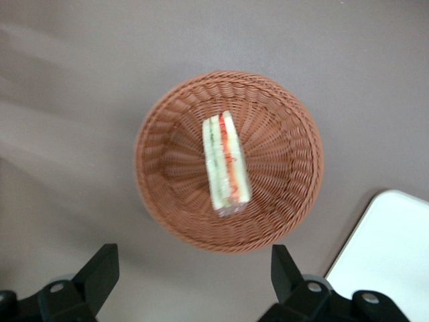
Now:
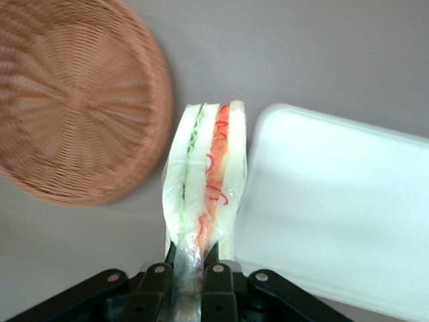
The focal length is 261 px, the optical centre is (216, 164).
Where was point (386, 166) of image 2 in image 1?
out of view
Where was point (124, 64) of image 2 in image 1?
[274, 140]
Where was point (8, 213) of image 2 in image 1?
[134, 240]
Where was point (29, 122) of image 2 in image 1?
[176, 172]
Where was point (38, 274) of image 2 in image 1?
[150, 290]
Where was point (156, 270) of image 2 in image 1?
on the gripper
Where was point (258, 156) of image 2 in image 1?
[362, 222]
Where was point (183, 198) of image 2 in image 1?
out of view
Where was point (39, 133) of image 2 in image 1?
[183, 182]
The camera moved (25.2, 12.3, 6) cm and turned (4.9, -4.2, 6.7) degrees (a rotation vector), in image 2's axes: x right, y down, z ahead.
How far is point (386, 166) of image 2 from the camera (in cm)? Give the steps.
In image 1: out of view, so can't triangulate
Depth by eye ≈ 36.7 cm
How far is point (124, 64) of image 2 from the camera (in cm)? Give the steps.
In image 1: (274, 140)
Lens distortion: small
Corrected for the turn = (274, 140) rotated by (-4.9, 4.2, -6.7) degrees = (292, 154)
Parallax in x = 292 - 124 = 168 px
Pixels from centre = 292 - 216 = 76 px
Depth = (focal length · move right - pixels from centre · move ahead) / parallax = (261 · 25.2 - 76 · 6) / 168 = (6577.2 - 456) / 168 = 6121.2 / 168 = 36.4 cm
